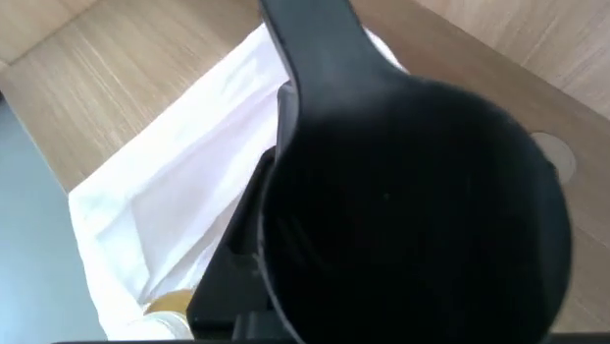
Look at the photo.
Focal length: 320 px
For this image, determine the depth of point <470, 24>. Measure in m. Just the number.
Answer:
0.353
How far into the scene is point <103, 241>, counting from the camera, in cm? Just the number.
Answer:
26.3
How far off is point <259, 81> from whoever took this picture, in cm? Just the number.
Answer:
27.8
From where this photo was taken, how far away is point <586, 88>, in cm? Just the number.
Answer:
30.4
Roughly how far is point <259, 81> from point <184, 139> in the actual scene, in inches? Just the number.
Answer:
3.2
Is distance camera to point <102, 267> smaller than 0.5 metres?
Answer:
Yes.
